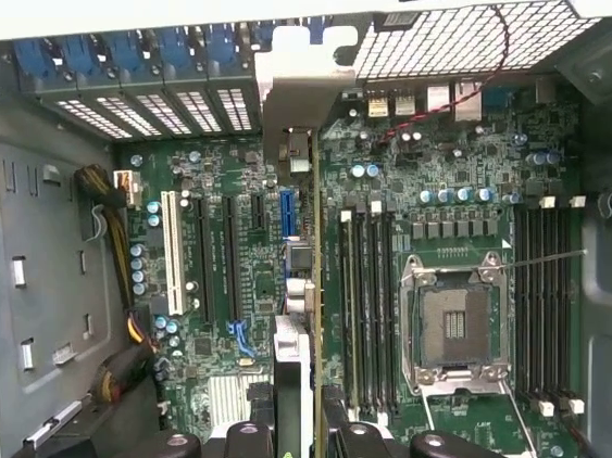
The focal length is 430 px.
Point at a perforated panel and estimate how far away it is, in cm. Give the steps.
Location: (447, 37)
Edge pixels: (359, 49), (585, 30)
Size in pixels = sqrt((585 - 359)^2 + (49 - 30)^2) = 227 px
True size: about 10.9 cm
Distance from the camera = focal length * true size / size in pixels = 430 * 10.9 / 227 = 20.6 cm
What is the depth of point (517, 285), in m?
0.300
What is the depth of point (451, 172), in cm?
30.0
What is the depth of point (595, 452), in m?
0.280
